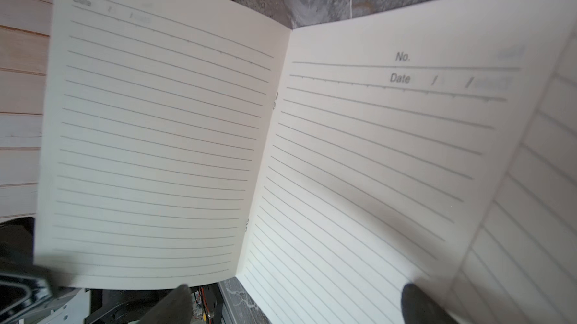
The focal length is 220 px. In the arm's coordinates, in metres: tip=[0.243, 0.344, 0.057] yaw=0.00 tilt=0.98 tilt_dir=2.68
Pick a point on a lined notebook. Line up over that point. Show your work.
Lined notebook: at (335, 162)
Going straight down, the gripper lands at: (358, 268)
Error right in the picture ≈ -0.020 m
Error up in the picture ≈ 0.054 m
Picture right, in the arm's axes = (cos(yaw), sin(yaw)) = (cos(0.00), sin(0.00)) = (1.000, 0.000)
Picture up, in the arm's axes = (-sin(yaw), cos(yaw)) = (0.000, 1.000)
Move = error right × picture right + error up × picture up = -0.020 × (1.000, 0.000) + 0.054 × (0.000, 1.000) = (-0.020, 0.054) m
Target = tip + move = (0.243, 0.344) + (-0.020, 0.054) = (0.223, 0.398) m
Length of the move = √((-0.020)² + 0.054²) = 0.058 m
Already lined up (within 0.02 m)? 0.058 ≥ 0.02, so no
